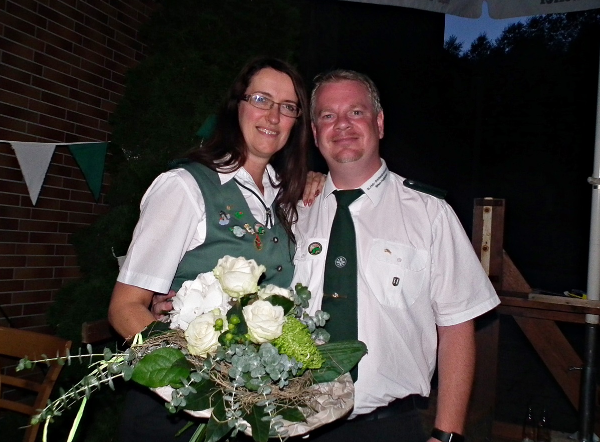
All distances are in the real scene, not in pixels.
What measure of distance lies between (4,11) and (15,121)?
0.64 meters

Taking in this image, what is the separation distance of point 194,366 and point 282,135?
0.96m

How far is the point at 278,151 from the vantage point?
2098 millimetres

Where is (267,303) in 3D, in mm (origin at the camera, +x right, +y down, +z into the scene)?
(-66, 170, 1102)

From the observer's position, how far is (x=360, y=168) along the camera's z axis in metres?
1.86

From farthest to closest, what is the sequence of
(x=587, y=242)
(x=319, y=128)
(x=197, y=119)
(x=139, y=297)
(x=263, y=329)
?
(x=587, y=242)
(x=197, y=119)
(x=319, y=128)
(x=139, y=297)
(x=263, y=329)

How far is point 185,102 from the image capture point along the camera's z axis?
3.22 m

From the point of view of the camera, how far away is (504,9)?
3.87 m

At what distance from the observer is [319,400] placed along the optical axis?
1198 millimetres

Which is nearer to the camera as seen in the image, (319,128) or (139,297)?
(139,297)

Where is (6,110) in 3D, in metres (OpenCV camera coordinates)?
(-1.75, -0.66, 3.20)

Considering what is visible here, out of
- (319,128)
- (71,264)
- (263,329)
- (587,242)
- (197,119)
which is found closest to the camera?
(263,329)

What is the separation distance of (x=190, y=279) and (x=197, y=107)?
1.78 meters

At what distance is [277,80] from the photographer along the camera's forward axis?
185 cm

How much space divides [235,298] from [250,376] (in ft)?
0.61

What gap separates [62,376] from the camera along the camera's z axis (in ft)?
10.5

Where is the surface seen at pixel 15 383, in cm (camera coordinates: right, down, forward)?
(-123, 70, 230)

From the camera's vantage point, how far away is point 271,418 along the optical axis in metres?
1.07

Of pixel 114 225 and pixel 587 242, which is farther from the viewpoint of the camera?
pixel 587 242

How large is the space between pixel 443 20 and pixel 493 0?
2.88 meters

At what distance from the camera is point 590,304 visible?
10.5 ft

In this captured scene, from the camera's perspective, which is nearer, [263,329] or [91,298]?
[263,329]

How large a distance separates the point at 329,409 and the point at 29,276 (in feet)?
9.62
